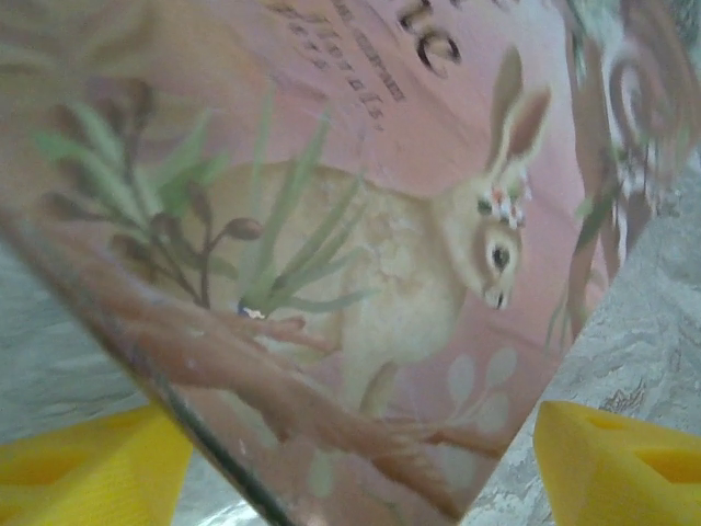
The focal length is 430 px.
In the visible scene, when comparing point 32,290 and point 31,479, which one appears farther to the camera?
point 32,290

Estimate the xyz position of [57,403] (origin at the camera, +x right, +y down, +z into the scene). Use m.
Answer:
(-0.077, 0.037, 0.113)

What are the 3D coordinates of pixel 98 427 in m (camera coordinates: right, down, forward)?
(-0.046, 0.030, 0.078)

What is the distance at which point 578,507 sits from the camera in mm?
77

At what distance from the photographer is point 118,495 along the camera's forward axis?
69 mm

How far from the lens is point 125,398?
121 millimetres

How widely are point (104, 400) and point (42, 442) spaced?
4.8 centimetres

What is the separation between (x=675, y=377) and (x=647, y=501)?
27.6cm

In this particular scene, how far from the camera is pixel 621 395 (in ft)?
0.79

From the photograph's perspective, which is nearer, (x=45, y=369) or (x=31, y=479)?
(x=31, y=479)

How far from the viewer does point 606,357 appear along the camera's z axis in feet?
0.78

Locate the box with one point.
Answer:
[416,274]

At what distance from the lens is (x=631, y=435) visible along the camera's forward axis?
73 millimetres

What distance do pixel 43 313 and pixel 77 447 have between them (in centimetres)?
5.7

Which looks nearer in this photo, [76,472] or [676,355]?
[76,472]

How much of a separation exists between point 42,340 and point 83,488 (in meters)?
0.07

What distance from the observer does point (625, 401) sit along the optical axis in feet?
0.80

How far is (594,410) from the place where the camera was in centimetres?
8.5
